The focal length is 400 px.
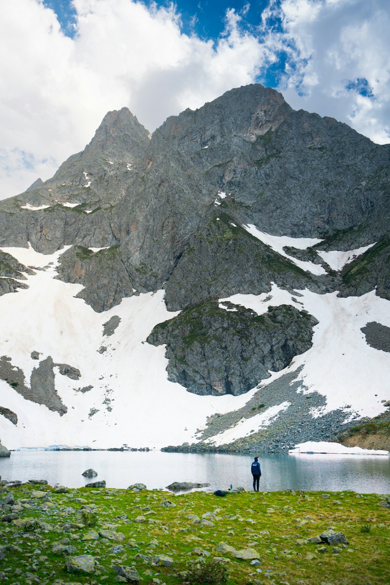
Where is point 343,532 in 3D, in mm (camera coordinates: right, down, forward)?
(5469, 8831, 14586)

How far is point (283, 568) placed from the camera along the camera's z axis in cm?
1112

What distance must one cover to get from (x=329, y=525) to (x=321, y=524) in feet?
1.10

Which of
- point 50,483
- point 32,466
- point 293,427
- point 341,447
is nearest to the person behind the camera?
point 50,483

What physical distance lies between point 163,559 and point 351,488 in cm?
2072

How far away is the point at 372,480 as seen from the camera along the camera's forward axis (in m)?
30.5

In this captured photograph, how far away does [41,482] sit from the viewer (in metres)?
29.9

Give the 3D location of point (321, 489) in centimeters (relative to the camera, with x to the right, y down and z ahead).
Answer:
(885, 1373, 2766)

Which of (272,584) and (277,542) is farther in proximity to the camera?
(277,542)

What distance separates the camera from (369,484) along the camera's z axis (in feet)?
94.2

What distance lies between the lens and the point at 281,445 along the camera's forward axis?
67.1m

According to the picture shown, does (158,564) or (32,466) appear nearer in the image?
(158,564)

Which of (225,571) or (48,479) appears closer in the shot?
(225,571)

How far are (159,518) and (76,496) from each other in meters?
7.92

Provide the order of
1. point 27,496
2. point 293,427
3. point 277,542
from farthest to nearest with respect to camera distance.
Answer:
point 293,427
point 27,496
point 277,542

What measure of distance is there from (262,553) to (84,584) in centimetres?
622

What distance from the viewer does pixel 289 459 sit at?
171ft

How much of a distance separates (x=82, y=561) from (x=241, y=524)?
8916 millimetres

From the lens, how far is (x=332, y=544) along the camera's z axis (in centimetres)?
1334

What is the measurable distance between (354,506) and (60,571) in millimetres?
15734

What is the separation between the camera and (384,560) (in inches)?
447

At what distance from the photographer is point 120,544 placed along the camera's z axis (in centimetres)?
1266

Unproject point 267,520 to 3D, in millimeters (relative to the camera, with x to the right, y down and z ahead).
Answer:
(3219, 10135, 17656)
